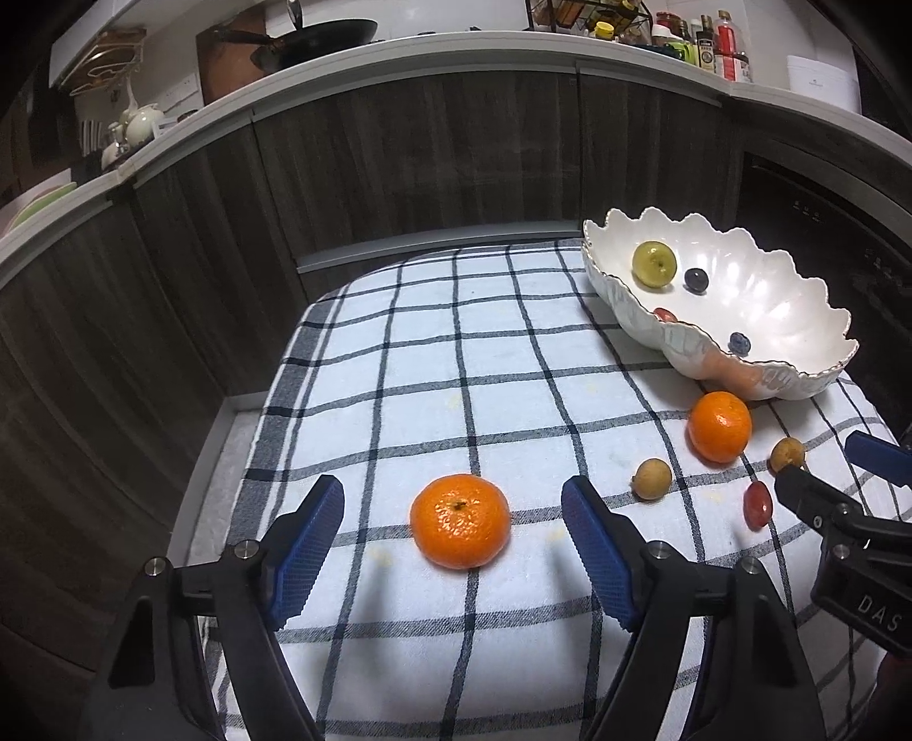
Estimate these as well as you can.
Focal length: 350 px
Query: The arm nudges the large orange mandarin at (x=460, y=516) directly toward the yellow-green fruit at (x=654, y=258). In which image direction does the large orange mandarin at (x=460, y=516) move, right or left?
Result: Right.
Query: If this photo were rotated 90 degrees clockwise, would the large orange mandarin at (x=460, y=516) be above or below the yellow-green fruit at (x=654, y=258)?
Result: Above.
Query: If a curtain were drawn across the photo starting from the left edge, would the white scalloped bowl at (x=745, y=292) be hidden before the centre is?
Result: No.
